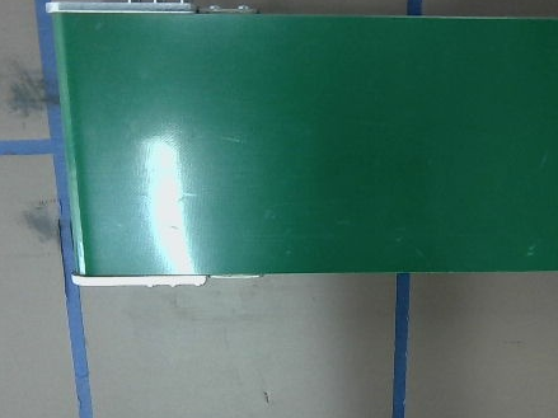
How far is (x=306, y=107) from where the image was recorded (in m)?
0.34

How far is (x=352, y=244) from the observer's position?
0.35 meters

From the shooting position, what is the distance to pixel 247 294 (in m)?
0.43

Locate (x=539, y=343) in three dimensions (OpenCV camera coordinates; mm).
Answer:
(200, 104, 435)

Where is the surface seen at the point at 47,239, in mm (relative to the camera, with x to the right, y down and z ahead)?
(-163, 22, 432)

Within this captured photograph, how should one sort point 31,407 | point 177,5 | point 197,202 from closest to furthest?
1. point 177,5
2. point 197,202
3. point 31,407

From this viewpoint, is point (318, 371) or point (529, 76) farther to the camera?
point (318, 371)

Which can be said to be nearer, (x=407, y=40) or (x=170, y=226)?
(x=407, y=40)

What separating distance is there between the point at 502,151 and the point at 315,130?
112 mm

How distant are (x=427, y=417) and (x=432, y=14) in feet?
0.99

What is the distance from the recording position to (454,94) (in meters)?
0.34

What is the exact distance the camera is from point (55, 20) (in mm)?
334

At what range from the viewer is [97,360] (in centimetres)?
45.0

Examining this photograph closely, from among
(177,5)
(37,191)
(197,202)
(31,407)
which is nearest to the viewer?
(177,5)

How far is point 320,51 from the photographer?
1.092 feet

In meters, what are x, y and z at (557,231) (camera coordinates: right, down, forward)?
(0.170, 0.014, 0.346)

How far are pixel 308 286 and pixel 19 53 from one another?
25.1cm

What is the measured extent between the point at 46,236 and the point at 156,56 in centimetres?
17.2

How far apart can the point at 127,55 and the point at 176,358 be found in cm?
22.7

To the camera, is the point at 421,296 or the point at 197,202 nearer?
the point at 197,202

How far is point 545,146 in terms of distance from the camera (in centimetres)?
33.9

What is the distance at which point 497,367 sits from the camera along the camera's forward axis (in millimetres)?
440

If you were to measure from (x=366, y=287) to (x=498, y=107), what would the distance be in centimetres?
16.4
